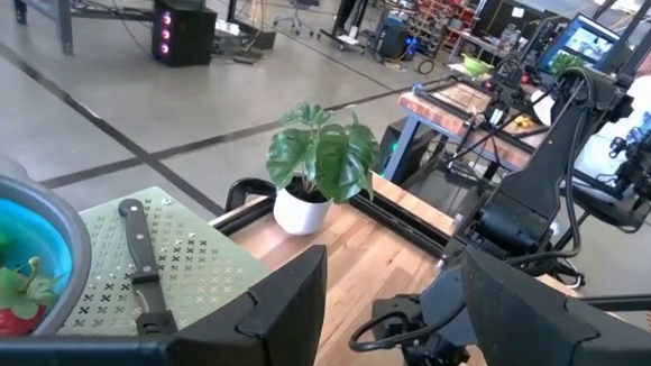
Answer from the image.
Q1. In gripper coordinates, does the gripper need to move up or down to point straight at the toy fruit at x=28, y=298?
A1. down

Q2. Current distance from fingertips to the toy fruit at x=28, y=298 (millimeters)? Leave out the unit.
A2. 257

